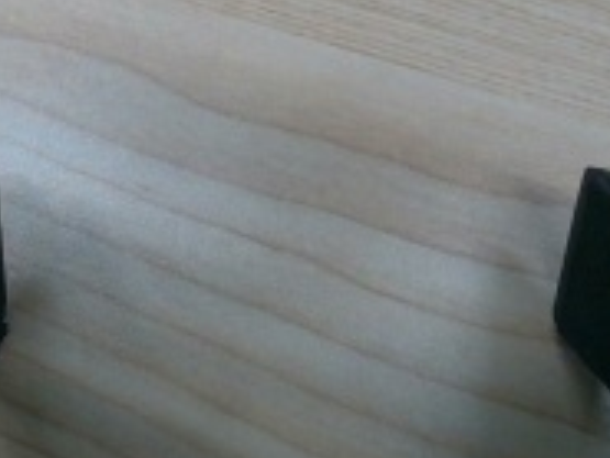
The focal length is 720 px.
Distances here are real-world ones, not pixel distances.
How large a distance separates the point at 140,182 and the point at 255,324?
1.11 inches

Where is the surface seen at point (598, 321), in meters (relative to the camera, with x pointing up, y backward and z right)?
(-0.011, -0.090, 0.034)

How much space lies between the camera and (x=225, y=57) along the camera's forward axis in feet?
0.394

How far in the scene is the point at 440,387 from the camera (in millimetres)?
102

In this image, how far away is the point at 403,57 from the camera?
124mm

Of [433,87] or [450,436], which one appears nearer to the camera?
[450,436]

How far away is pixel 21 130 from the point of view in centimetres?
11.0

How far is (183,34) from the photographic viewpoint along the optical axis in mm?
121

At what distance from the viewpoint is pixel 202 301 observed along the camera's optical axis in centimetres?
10.3

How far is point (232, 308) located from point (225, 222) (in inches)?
0.53

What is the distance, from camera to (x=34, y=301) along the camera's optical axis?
10.0cm

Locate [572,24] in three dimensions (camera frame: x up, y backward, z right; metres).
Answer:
(0.036, -0.131, 0.047)

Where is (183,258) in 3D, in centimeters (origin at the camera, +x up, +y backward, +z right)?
(-0.4, -10.5, -1.8)

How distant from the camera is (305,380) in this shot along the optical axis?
100 millimetres

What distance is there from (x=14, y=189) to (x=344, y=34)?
61 millimetres

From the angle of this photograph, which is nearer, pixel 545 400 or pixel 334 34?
pixel 545 400

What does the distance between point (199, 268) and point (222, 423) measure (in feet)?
0.072

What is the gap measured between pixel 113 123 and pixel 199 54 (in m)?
0.020

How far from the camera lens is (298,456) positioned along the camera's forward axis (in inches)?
3.80

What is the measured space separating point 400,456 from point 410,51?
66 millimetres

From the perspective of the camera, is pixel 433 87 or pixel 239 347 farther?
pixel 433 87
